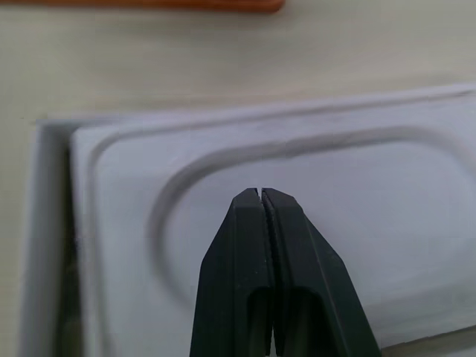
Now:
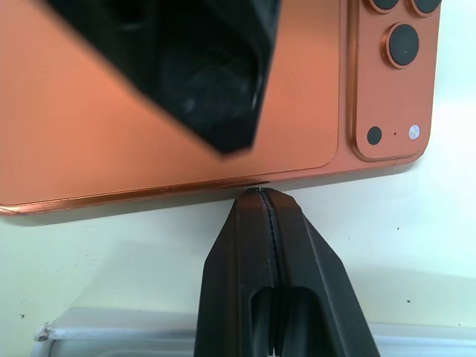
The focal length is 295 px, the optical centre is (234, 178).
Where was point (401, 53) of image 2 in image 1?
out of view
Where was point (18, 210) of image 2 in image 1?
out of view
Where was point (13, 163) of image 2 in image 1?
out of view
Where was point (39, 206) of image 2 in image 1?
out of view
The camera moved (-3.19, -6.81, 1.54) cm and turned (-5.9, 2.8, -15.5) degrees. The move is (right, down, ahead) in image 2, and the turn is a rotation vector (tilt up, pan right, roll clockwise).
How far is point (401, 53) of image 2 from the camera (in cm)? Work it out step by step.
In image 1: out of view, so can't triangulate
Depth by eye ≈ 10.7 cm
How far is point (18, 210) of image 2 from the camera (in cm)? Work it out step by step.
In image 1: out of view, so can't triangulate
Depth by eye ≈ 7.9 cm
